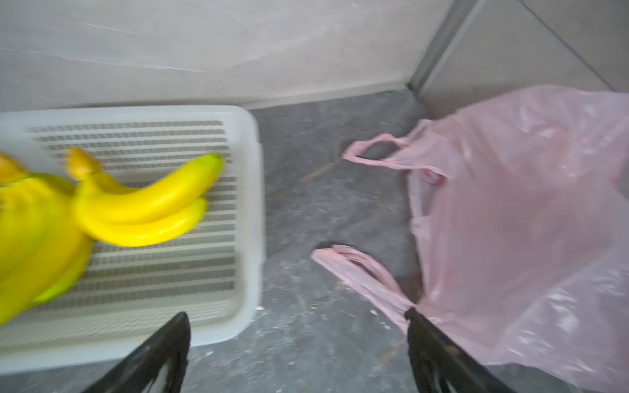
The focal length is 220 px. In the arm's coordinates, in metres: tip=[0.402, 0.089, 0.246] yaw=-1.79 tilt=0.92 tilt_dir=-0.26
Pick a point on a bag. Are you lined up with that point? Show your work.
Bag: pixel (521, 233)
Spot straight below the gripper: (293, 316)
Gap right in the image ≈ 0.253 m
Gap up in the image ≈ 0.081 m
Image right, in the arm's axes = (cos(yaw), sin(yaw)) = (cos(-1.79), sin(-1.79)) = (-0.217, -0.976)
Image up, in the arm's axes = (-sin(yaw), cos(yaw)) = (0.976, -0.217)
Move = gap right * image right + gap up * image up = 0.253 * (-0.217, -0.976) + 0.081 * (0.976, -0.217) = (0.024, -0.265) m
Goal = tip + move = (0.402, 0.089) + (0.024, -0.265) = (0.426, -0.176) m
Distance to move = sqrt(0.024^2 + (-0.265)^2) = 0.266 m
Lined up (within 0.02 m)? 0.266 >= 0.02, so no
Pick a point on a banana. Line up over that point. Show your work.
Banana: pixel (121, 205)
Spot straight below the gripper: (293, 316)
Gap right in the image ≈ -0.200 m
Gap up in the image ≈ 0.103 m
Image right, in the arm's axes = (cos(yaw), sin(yaw)) = (cos(-1.79), sin(-1.79)) = (-0.217, -0.976)
Image up, in the arm's axes = (-sin(yaw), cos(yaw)) = (0.976, -0.217)
Move = gap right * image right + gap up * image up = -0.200 * (-0.217, -0.976) + 0.103 * (0.976, -0.217) = (0.144, 0.173) m
Goal = tip + move = (0.402, 0.089) + (0.144, 0.173) = (0.546, 0.262) m
Distance to move = sqrt(0.144^2 + 0.173^2) = 0.225 m
Already lined up (within 0.02 m)? 0.225 >= 0.02, so no
